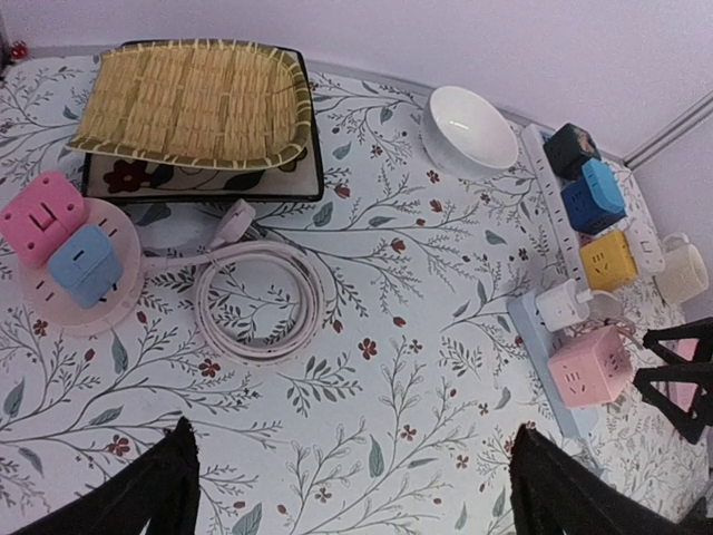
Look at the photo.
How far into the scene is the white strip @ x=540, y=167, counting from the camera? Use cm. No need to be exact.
49

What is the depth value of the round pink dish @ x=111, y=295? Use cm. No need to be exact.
22

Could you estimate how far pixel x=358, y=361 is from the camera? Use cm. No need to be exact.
30

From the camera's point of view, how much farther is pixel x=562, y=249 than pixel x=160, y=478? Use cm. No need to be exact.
38

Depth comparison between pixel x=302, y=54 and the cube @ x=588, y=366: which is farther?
pixel x=302, y=54

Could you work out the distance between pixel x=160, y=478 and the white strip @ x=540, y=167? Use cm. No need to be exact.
55

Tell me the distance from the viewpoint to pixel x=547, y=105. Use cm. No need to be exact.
55

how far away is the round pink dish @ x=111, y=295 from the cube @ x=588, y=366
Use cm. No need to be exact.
39

